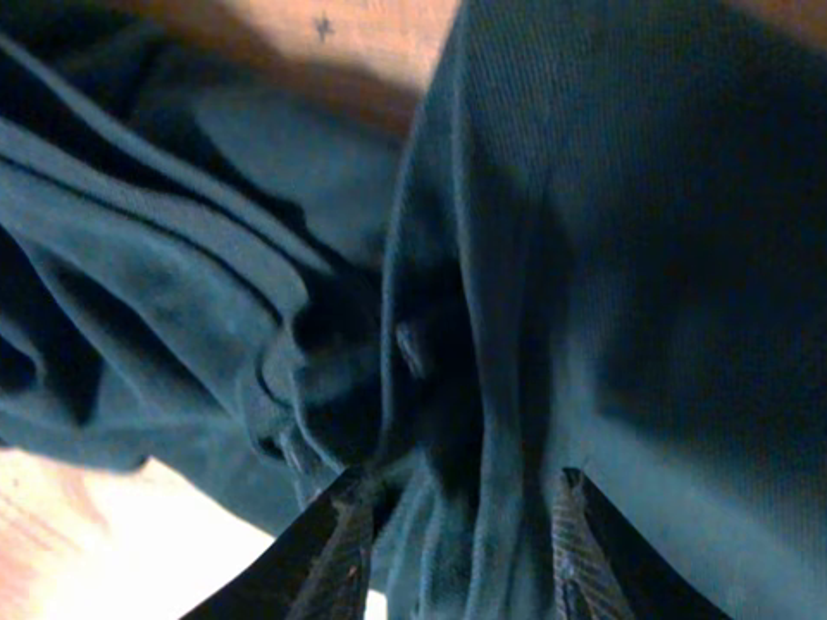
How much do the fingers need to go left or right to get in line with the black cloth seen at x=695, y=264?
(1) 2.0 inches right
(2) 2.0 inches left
(1) 2.0 inches right
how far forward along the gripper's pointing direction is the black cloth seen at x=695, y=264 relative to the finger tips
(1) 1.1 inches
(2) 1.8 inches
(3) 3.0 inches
(2) 1.8 inches
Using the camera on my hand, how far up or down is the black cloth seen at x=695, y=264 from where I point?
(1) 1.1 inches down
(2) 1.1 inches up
(2) 1.1 inches up
